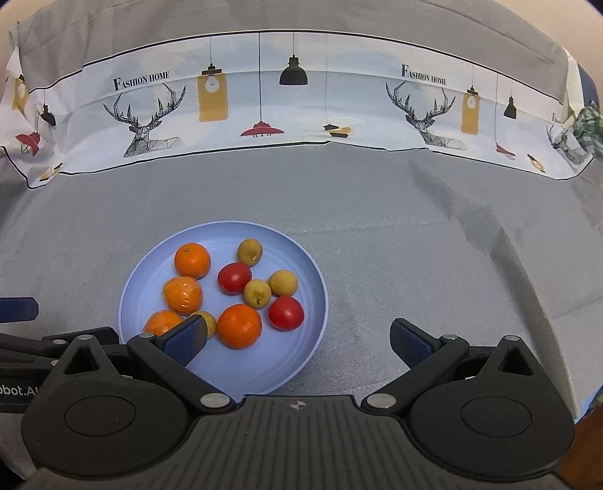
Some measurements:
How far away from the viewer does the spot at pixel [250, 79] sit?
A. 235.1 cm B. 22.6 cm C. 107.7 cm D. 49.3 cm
D. 49.3 cm
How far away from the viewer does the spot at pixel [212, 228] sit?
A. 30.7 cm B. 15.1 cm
A. 30.7 cm
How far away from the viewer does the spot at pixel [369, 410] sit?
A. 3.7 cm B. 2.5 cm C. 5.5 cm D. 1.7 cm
C. 5.5 cm
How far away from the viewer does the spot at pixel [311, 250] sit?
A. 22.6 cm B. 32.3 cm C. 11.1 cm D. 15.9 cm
B. 32.3 cm
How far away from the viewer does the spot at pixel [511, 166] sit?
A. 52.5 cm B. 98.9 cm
A. 52.5 cm
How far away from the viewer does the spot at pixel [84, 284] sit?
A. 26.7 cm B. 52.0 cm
A. 26.7 cm
